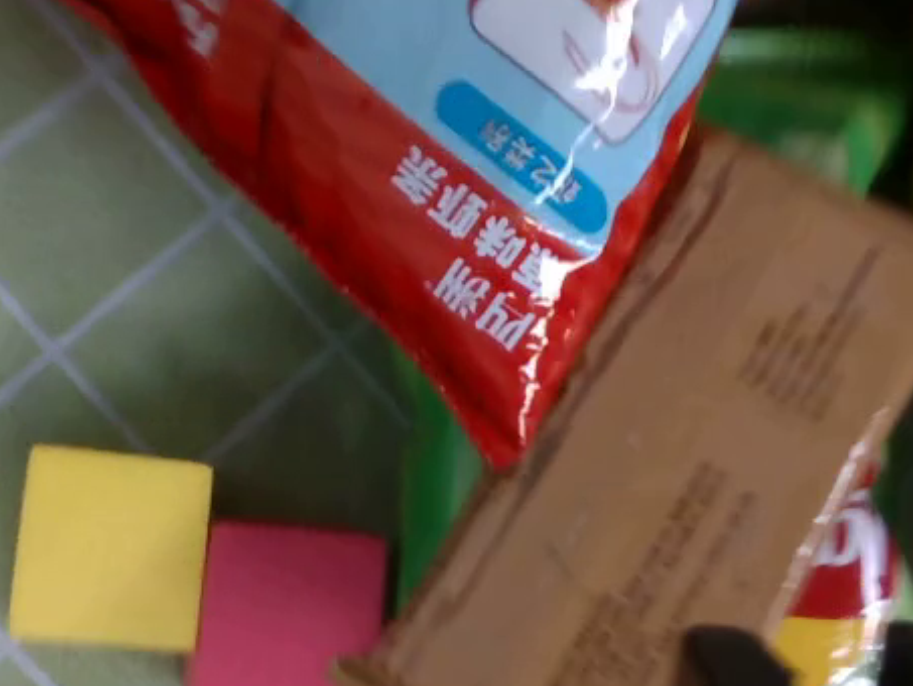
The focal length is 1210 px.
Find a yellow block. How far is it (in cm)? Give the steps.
Position in the image: (107, 543)
Opposite edges: (100, 647), (121, 454)
Apparent span = √((121 − 100)² + (647 − 454)²) = 194 px
Actual span ≈ 3.7 cm
Depth = focal length × actual span / apparent span = 1210 × 3.7 / 194 = 23.1 cm
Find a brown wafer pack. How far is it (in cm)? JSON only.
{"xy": [672, 535], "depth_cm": 20.2}
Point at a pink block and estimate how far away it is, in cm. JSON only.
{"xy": [289, 622], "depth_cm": 23.6}
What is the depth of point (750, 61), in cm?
25.4
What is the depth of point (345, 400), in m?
0.278
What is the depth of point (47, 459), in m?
0.231
